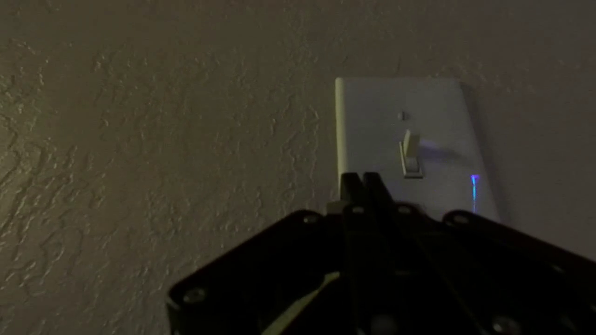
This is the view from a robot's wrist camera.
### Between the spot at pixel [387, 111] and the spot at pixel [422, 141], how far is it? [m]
Around 0.028 m.

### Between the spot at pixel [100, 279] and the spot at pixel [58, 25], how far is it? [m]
Around 0.211 m.

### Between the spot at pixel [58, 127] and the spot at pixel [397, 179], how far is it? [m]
Around 0.206 m.

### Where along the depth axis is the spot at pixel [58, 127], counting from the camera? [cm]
Around 21.2 cm.

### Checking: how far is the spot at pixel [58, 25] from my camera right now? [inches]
Around 10.4 in.

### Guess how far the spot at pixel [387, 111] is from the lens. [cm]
Around 20.9 cm.

